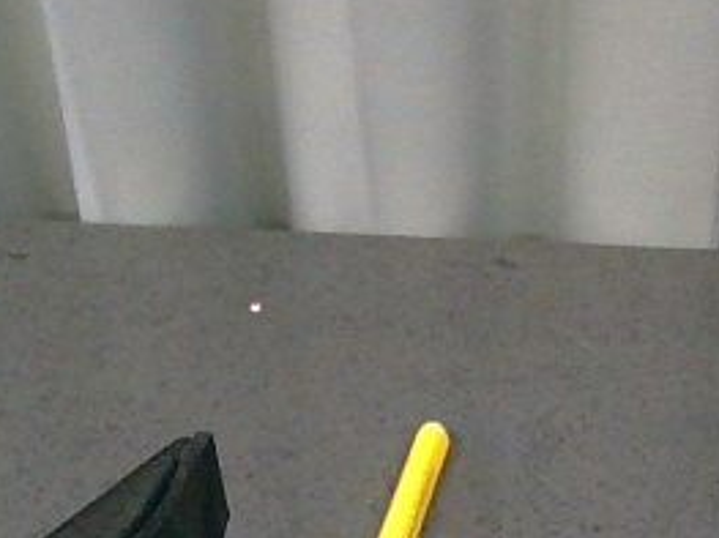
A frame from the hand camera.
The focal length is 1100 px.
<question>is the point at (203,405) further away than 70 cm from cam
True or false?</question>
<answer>false</answer>
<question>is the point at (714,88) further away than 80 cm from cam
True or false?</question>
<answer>false</answer>
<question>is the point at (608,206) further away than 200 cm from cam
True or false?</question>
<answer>false</answer>
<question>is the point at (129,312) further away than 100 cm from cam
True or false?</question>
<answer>false</answer>
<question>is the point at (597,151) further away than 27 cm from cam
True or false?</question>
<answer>true</answer>
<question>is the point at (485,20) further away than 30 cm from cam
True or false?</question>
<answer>true</answer>
